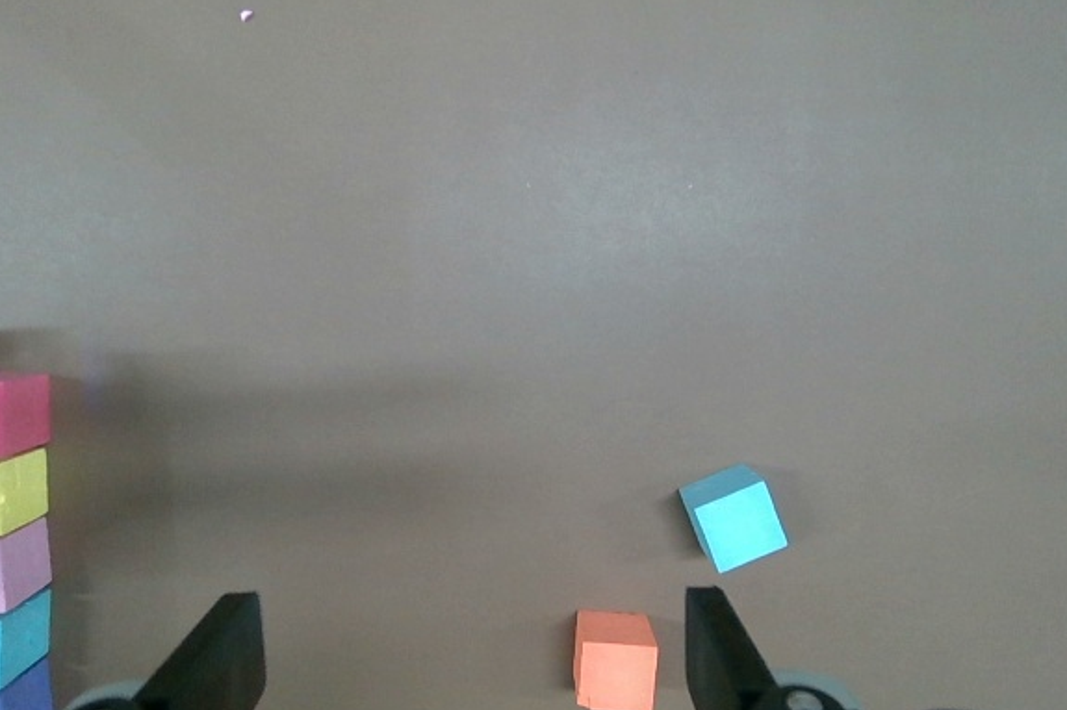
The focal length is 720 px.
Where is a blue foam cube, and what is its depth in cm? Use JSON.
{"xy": [732, 508], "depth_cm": 57.9}
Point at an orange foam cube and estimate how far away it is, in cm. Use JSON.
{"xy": [617, 649], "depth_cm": 58.7}
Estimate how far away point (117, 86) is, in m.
0.590
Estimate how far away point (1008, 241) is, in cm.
61.5
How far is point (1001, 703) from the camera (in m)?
0.651
